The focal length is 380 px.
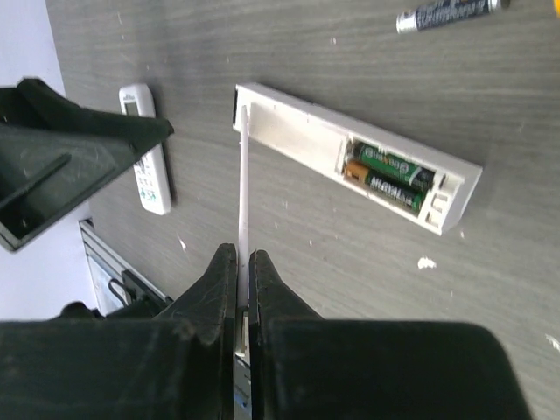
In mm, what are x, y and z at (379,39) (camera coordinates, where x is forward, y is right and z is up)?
(193, 49, 85)

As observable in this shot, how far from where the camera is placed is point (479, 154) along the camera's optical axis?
6.94 inches

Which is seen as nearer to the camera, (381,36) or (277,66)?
(381,36)

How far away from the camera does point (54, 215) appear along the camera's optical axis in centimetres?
20.0

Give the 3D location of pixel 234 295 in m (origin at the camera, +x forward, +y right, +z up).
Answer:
(0.094, -0.011, -0.021)

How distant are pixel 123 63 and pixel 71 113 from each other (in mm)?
151

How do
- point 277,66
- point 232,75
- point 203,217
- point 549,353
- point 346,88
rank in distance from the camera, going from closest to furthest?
1. point 549,353
2. point 346,88
3. point 277,66
4. point 232,75
5. point 203,217

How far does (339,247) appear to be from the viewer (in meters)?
0.25

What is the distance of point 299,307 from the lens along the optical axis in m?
0.09

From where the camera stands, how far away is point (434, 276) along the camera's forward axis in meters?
0.21

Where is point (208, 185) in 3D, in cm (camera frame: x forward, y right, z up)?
(34.5, -6.6, 2.3)

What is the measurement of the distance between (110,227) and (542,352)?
569 mm

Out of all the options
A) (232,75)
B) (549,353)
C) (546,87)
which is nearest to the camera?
(546,87)

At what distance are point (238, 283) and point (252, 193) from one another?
0.20 metres

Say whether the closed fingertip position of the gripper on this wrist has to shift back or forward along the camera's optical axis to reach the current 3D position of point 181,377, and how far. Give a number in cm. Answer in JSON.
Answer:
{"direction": "back", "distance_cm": 11.4}

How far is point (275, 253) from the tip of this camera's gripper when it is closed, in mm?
155

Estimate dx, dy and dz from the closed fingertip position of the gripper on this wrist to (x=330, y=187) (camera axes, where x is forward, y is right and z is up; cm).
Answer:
(9.4, 4.5, 3.2)

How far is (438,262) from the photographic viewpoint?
0.674 ft

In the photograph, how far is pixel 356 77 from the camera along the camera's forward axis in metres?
0.21

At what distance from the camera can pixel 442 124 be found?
18.4cm

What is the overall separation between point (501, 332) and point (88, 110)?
11.95 inches

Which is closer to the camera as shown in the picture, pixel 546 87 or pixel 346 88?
pixel 546 87

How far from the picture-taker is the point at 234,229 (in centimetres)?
33.6

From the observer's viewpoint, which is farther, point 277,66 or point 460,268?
point 277,66

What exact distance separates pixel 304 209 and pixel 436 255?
92 millimetres

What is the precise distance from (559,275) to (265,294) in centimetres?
14.3

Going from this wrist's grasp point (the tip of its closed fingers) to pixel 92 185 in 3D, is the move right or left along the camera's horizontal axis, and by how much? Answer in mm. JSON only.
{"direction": "left", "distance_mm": 89}
